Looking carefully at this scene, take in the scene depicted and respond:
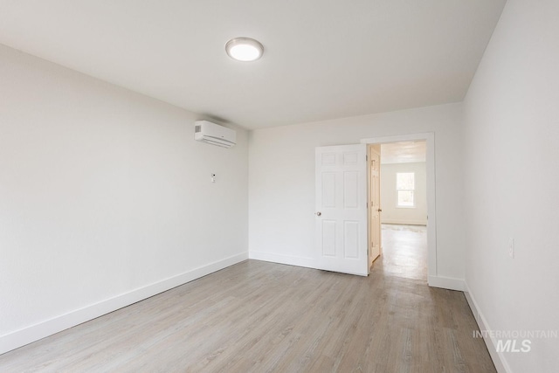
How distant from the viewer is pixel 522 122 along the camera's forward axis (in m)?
1.41

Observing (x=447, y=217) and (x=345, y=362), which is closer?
(x=345, y=362)

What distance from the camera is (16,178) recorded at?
220cm

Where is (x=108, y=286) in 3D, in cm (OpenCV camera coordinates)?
(-191, 112, 283)

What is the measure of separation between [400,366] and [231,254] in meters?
3.27

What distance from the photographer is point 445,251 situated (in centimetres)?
354

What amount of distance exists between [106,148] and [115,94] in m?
0.65

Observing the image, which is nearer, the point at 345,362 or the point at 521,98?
the point at 521,98

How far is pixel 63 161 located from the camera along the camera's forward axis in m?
2.50

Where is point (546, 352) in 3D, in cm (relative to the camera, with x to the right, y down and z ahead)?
(123, 76, 116)

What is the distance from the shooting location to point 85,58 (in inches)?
91.9

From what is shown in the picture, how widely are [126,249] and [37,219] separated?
0.92 meters

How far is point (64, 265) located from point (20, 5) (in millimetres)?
2174

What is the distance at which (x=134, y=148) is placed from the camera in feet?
10.2

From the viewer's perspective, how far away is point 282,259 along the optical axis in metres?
4.77

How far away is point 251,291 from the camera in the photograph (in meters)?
3.44

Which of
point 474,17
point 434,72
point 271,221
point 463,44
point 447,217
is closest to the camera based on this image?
point 474,17

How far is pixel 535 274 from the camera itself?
1.27m

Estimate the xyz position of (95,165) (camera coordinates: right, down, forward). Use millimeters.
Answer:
(-1996, -228, 2742)

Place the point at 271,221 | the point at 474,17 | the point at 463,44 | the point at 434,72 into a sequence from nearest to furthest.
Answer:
the point at 474,17
the point at 463,44
the point at 434,72
the point at 271,221

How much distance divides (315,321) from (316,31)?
106 inches

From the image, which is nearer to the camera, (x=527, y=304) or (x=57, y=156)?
(x=527, y=304)

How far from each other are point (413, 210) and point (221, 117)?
8995 mm
